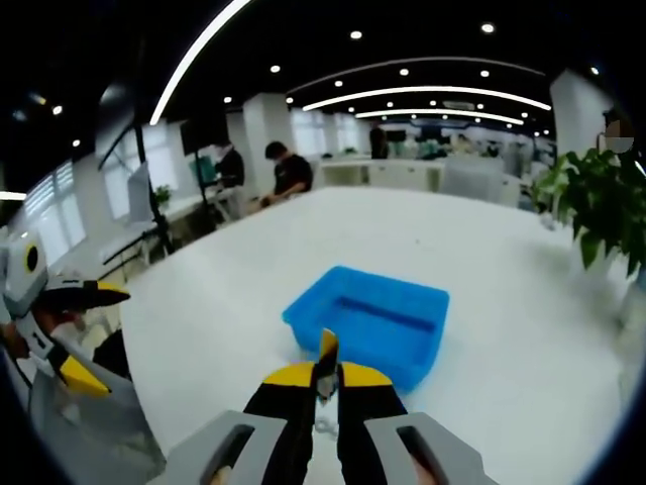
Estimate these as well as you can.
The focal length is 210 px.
* **the blue container seen at column 367, row 318 distance from viewpoint (m):** 0.285
